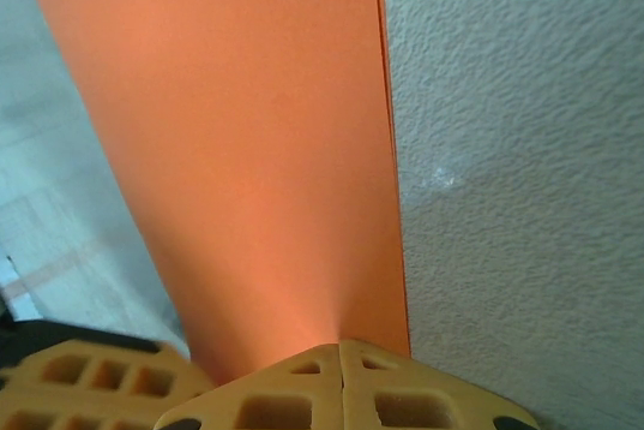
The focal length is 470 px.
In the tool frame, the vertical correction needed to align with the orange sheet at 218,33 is 6.2 cm up.
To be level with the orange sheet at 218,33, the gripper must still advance 0.6 cm.
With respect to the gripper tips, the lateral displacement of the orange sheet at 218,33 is 2.0 cm left.
